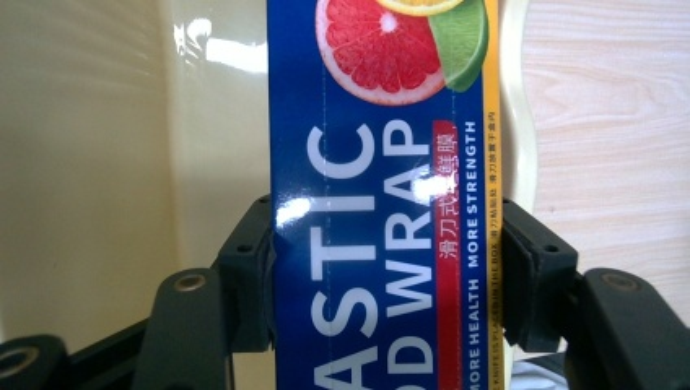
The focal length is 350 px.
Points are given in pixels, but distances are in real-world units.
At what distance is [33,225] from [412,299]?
0.113 m

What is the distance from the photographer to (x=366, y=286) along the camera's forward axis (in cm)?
8.0

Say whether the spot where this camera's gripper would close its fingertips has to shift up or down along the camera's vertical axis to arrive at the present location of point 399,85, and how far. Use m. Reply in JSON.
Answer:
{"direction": "up", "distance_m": 0.032}

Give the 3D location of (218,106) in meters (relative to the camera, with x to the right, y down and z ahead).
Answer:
(-0.084, -0.059, 0.234)

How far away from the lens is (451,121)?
0.081 m

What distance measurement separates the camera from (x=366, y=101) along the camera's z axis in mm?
80

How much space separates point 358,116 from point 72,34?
0.122 m

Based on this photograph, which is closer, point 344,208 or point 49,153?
point 344,208

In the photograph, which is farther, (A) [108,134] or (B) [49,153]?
(A) [108,134]

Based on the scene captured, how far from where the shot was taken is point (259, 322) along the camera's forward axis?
7.5cm

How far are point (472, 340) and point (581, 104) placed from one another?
29.0 centimetres

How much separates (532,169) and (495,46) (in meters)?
0.053

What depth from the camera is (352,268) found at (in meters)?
0.080

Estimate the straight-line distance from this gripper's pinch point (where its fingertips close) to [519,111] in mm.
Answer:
60

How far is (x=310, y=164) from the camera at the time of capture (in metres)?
0.080

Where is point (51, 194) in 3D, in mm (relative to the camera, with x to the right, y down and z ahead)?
(-96, 0, 115)

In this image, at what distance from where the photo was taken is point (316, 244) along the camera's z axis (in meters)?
0.080

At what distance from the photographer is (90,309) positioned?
5.32 inches

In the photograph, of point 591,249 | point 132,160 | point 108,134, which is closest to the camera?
point 108,134

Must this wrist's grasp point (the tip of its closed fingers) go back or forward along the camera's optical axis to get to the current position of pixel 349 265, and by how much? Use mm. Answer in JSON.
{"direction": "back", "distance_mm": 33}

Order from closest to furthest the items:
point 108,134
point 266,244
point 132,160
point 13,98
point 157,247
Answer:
point 266,244 < point 13,98 < point 108,134 < point 132,160 < point 157,247

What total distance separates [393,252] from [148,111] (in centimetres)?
18.1

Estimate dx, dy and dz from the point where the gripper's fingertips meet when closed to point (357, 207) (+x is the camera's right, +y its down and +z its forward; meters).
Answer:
(-0.007, -0.005, -0.033)

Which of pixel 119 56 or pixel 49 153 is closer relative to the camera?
pixel 49 153

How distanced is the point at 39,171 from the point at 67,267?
35 millimetres

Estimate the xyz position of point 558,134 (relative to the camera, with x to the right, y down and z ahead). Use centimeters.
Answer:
(17.9, -5.1, 29.4)

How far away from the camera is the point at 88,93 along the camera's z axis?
5.45 inches
